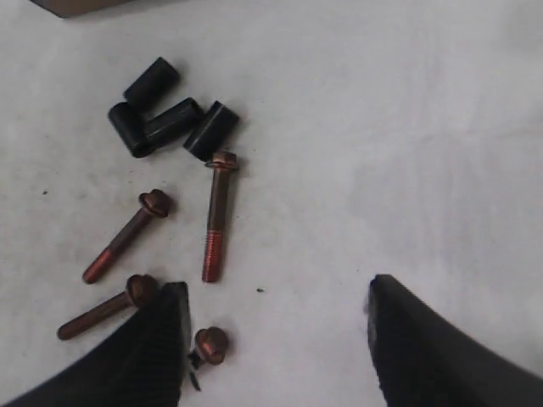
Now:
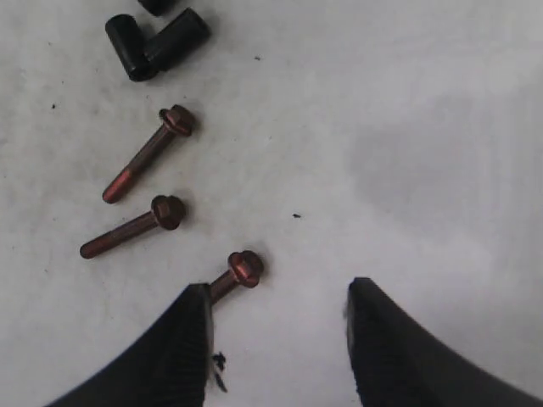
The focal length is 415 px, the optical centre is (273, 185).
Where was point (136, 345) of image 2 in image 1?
on the gripper
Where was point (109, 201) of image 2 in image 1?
[89, 281]
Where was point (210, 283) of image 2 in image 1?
hidden
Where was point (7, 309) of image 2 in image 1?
out of view
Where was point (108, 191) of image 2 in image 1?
[88, 271]
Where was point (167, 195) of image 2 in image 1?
[142, 274]
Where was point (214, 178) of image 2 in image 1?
[187, 257]
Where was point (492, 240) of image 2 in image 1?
hidden
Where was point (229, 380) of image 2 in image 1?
out of view
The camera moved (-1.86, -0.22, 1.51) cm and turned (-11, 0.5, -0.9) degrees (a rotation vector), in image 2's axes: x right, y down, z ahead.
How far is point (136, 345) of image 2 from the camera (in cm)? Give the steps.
In image 1: it moves with the camera, so can't triangulate
Depth ~ 8.6 cm
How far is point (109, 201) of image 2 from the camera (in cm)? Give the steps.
In image 1: (89, 281)
Lens distortion: small
Without the rotation = (89, 281) rotated by (11, -0.5, 0.9) degrees = (88, 197)
Parallax in x = 88 - 109 = -21 px
Pixels from centre = 88 - 273 = -185 px
Depth = (focal length * move right - pixels from centre * move ahead) / parallax = (415 * (-1.86) - (-185) * 1.51) / (-21) = (-771.9 - (-279.35)) / (-21) = -492.55 / (-21) = 23.5 cm
